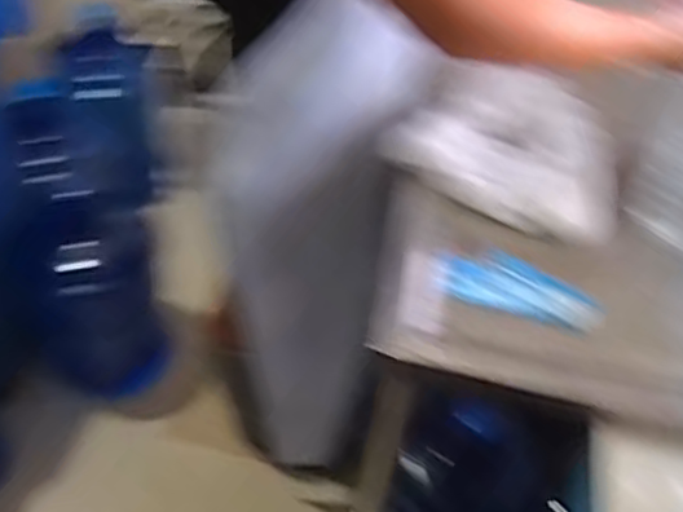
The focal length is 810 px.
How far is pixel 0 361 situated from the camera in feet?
4.952

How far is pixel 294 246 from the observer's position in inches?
41.62

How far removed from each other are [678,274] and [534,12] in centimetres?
28.7

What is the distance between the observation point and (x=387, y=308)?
0.739 meters

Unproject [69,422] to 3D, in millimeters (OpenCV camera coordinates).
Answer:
(-521, 318, 1544)

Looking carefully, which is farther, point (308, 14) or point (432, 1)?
point (308, 14)

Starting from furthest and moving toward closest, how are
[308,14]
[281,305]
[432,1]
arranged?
[281,305], [308,14], [432,1]

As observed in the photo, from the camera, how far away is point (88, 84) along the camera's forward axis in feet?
5.396

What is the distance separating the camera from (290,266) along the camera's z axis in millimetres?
1085

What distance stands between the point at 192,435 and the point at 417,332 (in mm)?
935

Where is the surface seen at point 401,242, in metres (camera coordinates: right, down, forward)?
(0.058, -0.013, 0.786)

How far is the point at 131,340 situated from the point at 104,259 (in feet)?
0.603

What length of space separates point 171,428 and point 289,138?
32.03 inches

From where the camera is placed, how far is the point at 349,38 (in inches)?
32.67

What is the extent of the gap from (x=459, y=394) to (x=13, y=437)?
0.894 m

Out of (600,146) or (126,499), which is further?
(126,499)

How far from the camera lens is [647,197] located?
0.807m

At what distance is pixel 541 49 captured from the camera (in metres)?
0.720

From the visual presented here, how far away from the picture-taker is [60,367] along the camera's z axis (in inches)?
60.65

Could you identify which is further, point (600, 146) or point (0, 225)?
point (0, 225)

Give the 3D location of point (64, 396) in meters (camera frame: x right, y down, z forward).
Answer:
(-0.532, 0.269, 1.547)

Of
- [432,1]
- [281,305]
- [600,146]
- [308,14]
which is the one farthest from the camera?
[281,305]

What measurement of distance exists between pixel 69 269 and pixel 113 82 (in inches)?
18.57
